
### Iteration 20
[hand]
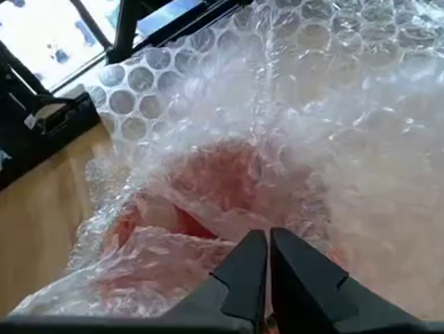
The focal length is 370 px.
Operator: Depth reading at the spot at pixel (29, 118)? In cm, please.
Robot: 45.5 centimetres.
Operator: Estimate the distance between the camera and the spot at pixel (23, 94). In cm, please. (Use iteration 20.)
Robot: 45.2 centimetres.
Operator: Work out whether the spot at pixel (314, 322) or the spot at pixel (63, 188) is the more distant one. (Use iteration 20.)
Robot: The spot at pixel (63, 188).

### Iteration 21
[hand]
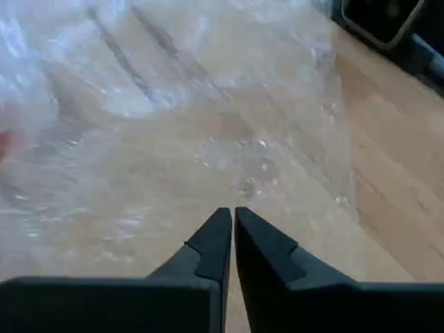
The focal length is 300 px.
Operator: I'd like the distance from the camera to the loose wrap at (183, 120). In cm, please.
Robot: 20.2 centimetres.
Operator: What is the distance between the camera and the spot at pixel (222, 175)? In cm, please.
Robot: 18.5 centimetres.
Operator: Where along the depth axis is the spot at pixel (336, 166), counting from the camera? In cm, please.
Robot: 18.3 centimetres.
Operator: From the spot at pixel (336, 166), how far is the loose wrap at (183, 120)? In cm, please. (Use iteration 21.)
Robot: 10.1 centimetres.
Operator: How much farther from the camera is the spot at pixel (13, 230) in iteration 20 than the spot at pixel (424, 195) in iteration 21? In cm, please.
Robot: 19.0 centimetres.

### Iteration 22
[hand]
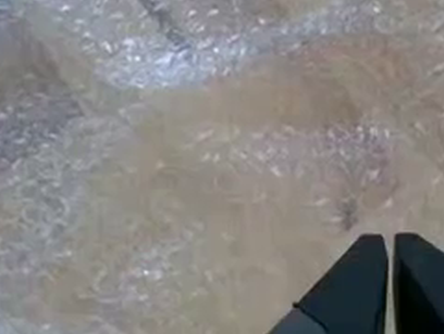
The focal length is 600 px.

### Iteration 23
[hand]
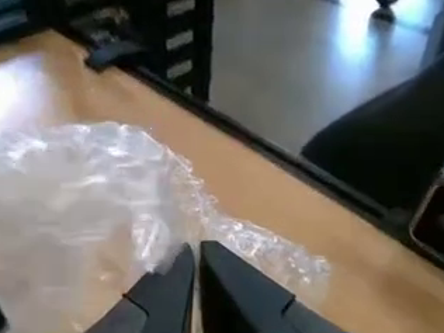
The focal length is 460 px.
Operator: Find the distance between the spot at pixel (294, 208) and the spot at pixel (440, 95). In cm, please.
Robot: 39.2 centimetres.
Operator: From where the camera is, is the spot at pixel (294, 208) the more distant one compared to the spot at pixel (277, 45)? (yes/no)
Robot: No.
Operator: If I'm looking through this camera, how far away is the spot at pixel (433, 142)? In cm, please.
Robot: 55.5 centimetres.
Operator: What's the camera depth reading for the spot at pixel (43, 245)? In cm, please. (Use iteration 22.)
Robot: 23.5 centimetres.
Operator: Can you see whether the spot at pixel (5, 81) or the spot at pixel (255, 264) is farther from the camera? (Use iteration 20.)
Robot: The spot at pixel (5, 81).
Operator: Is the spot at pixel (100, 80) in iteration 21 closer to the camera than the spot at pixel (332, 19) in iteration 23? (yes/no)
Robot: Yes.
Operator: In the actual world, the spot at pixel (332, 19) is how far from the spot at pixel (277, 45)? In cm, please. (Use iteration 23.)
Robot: 37.9 centimetres.
